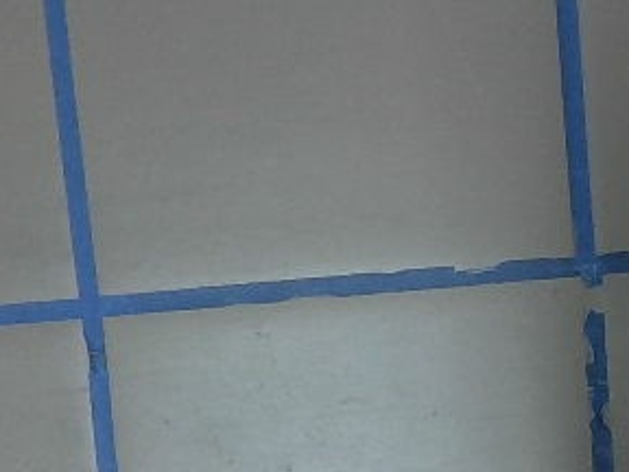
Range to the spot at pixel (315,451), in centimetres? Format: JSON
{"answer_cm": 48.0}
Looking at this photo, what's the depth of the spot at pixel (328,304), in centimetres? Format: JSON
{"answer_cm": 47.7}
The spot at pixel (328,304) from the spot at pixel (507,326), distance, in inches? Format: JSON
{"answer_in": 3.3}
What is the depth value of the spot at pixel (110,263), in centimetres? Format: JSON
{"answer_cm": 49.5}
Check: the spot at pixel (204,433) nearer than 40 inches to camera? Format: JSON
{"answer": true}
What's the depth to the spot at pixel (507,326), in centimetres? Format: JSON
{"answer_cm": 46.2}
